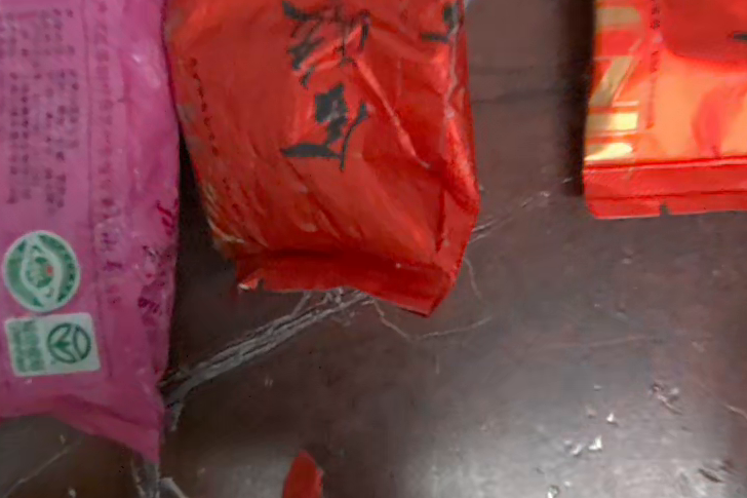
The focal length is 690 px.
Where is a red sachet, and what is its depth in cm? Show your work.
Location: (313, 13)
Opposite edges: (169, 46), (461, 21)
Span in pixels = sqrt((461 - 169)^2 + (46 - 21)^2) = 293 px
Real span ≈ 5.5 cm
Depth = focal length * real span / span in pixels = 690 * 5.5 / 293 = 13.0 cm
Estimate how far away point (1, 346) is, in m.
0.130
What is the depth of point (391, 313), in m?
0.160
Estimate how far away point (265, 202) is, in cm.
13.0
